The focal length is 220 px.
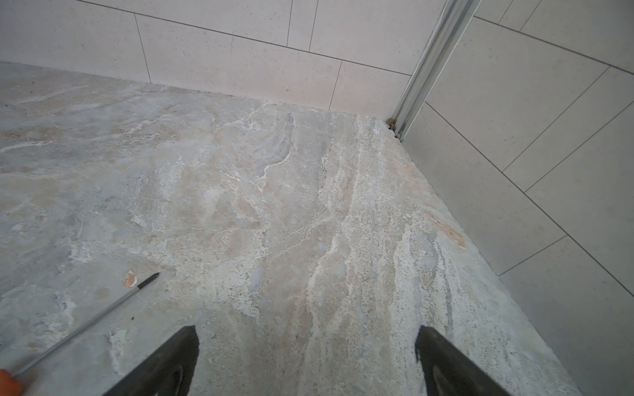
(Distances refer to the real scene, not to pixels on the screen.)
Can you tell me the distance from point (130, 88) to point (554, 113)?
0.543 meters

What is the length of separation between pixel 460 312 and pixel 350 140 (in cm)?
25.6

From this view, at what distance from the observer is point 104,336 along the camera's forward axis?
134 mm

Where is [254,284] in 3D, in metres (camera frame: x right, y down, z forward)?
(-0.041, 0.054, 0.172)

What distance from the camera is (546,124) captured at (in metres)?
0.250

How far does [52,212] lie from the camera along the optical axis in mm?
179

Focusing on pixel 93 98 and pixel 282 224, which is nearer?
pixel 282 224

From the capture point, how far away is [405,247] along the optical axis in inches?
9.05

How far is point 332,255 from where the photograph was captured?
0.205m

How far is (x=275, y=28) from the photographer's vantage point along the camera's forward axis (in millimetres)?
341

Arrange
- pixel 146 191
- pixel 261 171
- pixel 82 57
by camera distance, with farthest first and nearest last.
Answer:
pixel 82 57 > pixel 261 171 > pixel 146 191

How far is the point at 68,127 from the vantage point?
24.5 centimetres

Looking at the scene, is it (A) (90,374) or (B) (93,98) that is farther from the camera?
(B) (93,98)

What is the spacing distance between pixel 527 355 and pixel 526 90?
0.901ft

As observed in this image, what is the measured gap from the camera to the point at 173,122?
293 millimetres

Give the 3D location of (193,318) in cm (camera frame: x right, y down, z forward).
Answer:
(-7.6, 6.8, 14.9)

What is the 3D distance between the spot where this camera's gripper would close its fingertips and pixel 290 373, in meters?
0.066

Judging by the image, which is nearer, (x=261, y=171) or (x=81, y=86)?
(x=261, y=171)

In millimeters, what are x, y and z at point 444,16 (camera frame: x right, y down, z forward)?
(227, -299, 367)

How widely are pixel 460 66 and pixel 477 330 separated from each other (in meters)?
0.365

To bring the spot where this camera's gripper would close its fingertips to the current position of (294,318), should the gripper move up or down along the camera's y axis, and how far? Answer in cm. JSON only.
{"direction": "down", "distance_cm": 2.4}

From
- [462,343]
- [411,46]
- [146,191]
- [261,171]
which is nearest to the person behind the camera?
[462,343]

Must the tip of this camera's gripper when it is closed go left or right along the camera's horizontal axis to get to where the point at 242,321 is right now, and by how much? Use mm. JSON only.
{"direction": "left", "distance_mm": 43}

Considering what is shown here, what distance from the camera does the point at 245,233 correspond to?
0.201m

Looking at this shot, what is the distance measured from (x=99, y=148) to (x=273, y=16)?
0.285m

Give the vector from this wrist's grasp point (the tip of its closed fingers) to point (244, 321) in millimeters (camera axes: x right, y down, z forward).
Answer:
(-42, 22, 60)

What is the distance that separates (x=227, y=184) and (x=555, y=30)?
1.286ft
